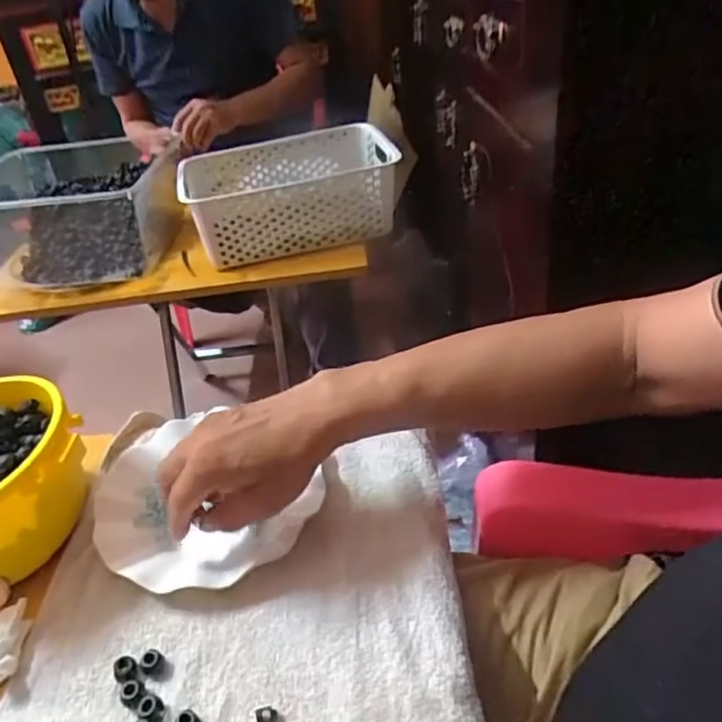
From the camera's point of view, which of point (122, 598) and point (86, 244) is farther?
point (86, 244)

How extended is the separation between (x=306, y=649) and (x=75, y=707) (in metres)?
0.15

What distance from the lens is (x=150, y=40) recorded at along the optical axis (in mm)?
1221

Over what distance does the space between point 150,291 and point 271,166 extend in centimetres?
30.5

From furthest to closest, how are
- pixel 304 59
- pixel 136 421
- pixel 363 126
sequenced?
pixel 304 59 → pixel 363 126 → pixel 136 421

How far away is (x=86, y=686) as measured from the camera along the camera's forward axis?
38.5 centimetres

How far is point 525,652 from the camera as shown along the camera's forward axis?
436 mm

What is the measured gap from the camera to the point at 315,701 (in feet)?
1.21

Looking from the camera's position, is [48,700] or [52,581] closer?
[48,700]

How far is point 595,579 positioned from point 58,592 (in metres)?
0.40

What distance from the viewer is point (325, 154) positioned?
0.99m

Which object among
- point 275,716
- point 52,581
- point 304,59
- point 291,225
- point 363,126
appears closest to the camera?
point 275,716

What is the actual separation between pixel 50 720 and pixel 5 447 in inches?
8.50

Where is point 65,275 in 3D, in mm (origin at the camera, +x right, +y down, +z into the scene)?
(-429, -124, 843)

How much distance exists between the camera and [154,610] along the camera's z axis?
0.42m

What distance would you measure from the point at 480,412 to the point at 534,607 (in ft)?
0.47

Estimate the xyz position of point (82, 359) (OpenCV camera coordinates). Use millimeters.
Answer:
(-763, -6, 1598)

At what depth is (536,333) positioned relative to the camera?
43.8cm

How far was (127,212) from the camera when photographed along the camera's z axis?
0.92m

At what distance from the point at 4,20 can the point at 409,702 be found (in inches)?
70.77

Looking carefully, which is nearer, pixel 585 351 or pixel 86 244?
pixel 585 351

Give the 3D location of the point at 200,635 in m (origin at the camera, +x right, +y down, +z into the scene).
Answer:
(-0.110, 0.188, 0.408)

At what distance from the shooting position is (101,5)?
4.131ft
